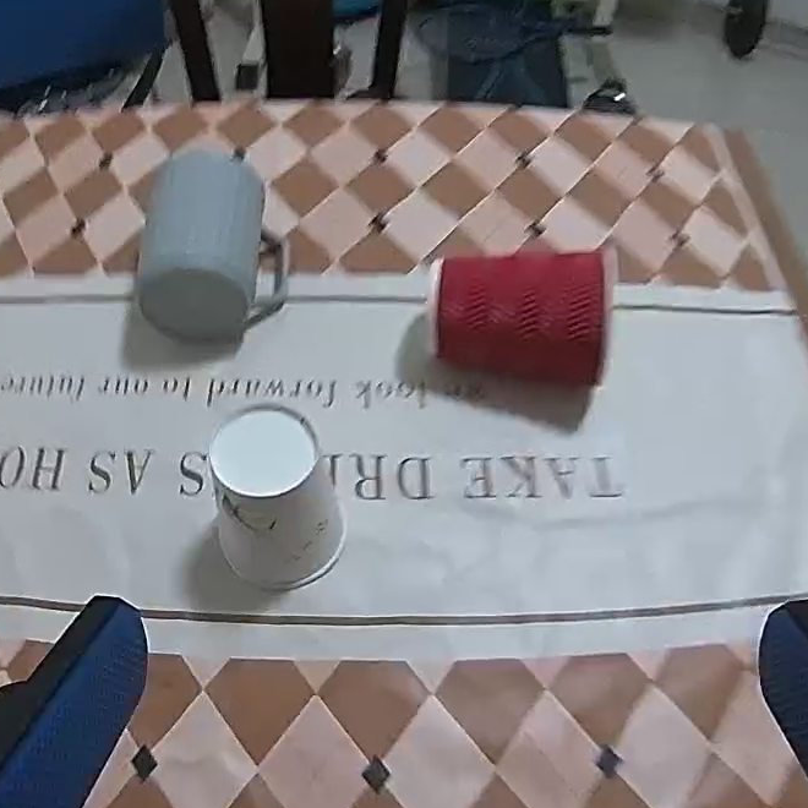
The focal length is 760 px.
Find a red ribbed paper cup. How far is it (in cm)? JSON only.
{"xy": [534, 314], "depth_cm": 43.7}
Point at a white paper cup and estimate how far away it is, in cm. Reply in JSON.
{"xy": [283, 529], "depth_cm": 35.4}
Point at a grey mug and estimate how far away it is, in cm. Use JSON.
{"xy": [208, 202], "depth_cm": 45.1}
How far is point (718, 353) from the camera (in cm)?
51.9
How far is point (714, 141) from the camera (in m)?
0.673
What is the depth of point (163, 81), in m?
1.309
